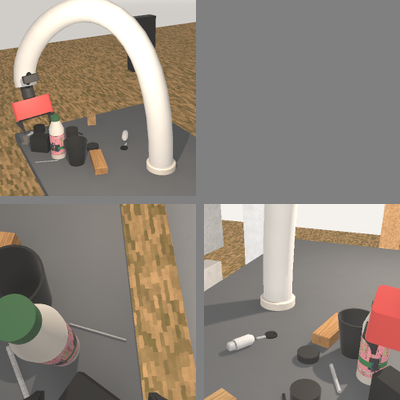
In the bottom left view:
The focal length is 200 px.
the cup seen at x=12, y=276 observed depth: 10in
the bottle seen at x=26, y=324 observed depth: 5in
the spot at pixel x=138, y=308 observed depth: 39in
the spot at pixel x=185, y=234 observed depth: 37in
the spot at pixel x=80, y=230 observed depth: 12in
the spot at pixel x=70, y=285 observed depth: 11in
